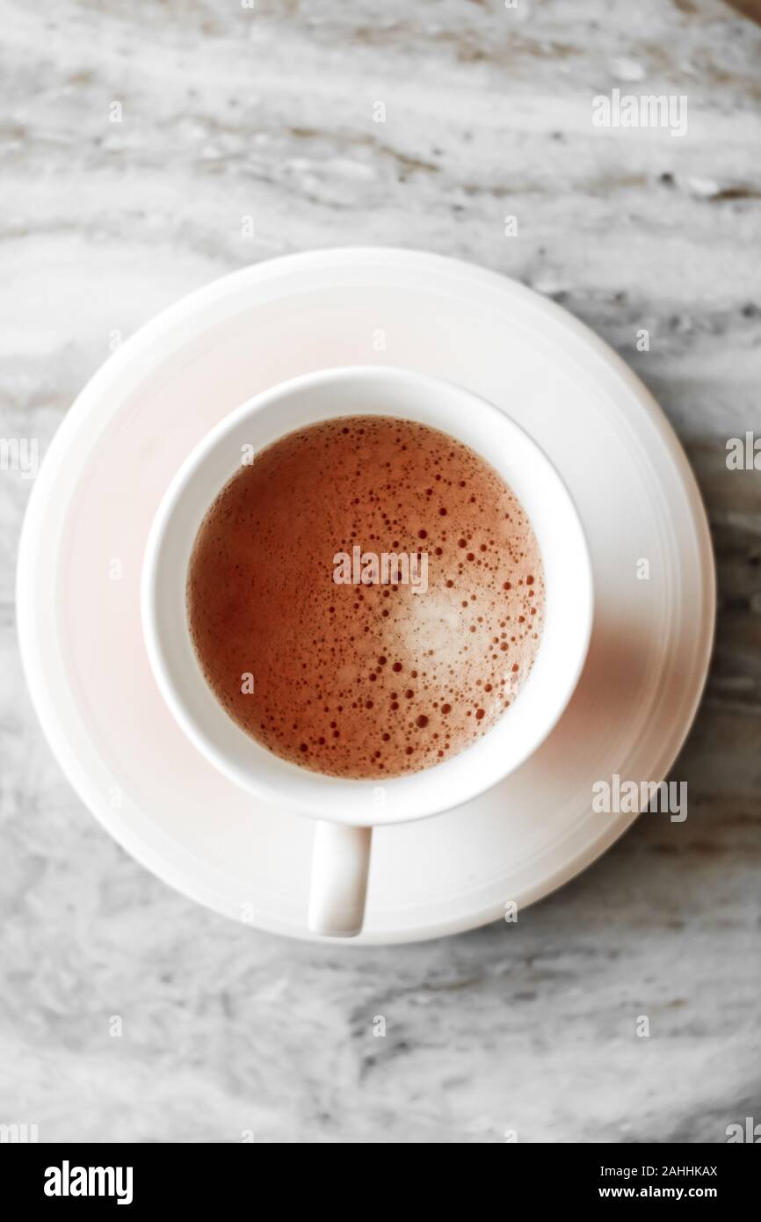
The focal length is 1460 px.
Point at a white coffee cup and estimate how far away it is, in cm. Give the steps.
Position in the image: (406, 791)
Edge pixels: (337, 933), (386, 366)
Apparent size = sqrt((386 - 337)**2 + (933 - 366)**2) = 569 px
Actual size ~ 11.1 cm
Distance = focal length * actual size / apparent size = 1460 * 11.1 / 569 = 28.5 cm
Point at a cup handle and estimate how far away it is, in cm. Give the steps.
Position in the image: (338, 879)
Edge pixels: (335, 936), (342, 824)
Apparent size = sqrt((342 - 335)**2 + (936 - 824)**2) = 112 px
Actual size ~ 2.1 cm
Distance = focal length * actual size / apparent size = 1460 * 2.1 / 112 = 27.4 cm
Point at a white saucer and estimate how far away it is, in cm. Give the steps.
Position in the image: (248, 362)
Edge pixels: (18, 597), (713, 567)
Apparent size = sqrt((713 - 18)**2 + (597 - 567)**2) = 696 px
Actual size ~ 15.6 cm
Distance = focal length * actual size / apparent size = 1460 * 15.6 / 696 = 32.7 cm
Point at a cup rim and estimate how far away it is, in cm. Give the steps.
Position in the image: (328, 786)
Edge pixels: (313, 372), (394, 823)
Apparent size = sqrt((394 - 313)**2 + (823 - 372)**2) = 458 px
Actual size ~ 8.8 cm
Distance = focal length * actual size / apparent size = 1460 * 8.8 / 458 = 28.1 cm
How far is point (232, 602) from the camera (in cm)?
31.5
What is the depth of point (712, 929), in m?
0.367
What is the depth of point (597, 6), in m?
0.358
